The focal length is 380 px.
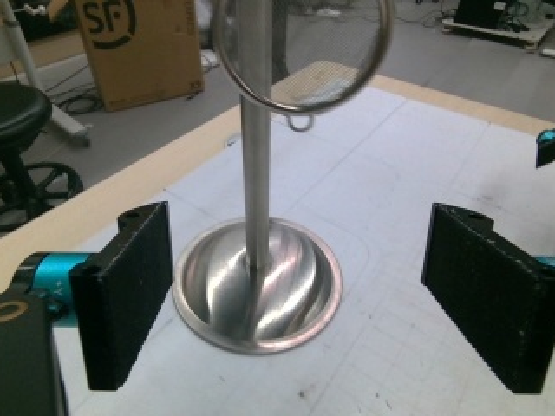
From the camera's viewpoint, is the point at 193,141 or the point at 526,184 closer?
the point at 526,184

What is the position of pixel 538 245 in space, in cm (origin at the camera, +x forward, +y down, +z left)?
(37.9, 3.7, -25.7)

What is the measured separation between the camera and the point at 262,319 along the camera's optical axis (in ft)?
0.96

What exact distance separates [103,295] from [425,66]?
8.992 feet

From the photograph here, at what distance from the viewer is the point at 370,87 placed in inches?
25.17

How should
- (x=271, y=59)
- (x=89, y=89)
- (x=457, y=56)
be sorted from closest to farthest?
(x=271, y=59) < (x=89, y=89) < (x=457, y=56)

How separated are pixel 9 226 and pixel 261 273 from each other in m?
1.02

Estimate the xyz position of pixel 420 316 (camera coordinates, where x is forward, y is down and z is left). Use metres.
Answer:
(0.311, 0.089, -0.116)

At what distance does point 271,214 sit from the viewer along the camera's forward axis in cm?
39.5

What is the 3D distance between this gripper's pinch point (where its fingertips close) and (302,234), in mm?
255

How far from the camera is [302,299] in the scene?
0.31 metres

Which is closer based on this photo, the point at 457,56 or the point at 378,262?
the point at 378,262

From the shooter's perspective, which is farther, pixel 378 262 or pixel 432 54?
pixel 432 54

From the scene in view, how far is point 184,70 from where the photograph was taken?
1.87 m

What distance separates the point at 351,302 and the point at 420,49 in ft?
9.27

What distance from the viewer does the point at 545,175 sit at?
0.47 m

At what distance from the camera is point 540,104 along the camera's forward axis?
2093 millimetres

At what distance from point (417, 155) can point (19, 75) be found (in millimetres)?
2276

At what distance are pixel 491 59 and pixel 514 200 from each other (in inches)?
105.06

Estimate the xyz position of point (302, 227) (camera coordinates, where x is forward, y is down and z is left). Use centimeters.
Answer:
(37.7, 2.0, -2.5)

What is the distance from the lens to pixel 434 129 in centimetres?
54.0

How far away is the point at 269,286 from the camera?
315mm

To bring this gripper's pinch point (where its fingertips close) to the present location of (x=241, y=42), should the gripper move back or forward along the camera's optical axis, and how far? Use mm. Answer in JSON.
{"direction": "forward", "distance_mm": 88}

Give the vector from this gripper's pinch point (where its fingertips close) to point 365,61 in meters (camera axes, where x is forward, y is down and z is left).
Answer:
(0.085, -0.083, -0.040)

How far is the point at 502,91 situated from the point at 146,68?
197.9 centimetres

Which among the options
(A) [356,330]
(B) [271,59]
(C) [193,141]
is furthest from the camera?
(C) [193,141]

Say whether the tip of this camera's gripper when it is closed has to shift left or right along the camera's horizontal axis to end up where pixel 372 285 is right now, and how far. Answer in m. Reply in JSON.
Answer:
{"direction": "right", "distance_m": 0.077}
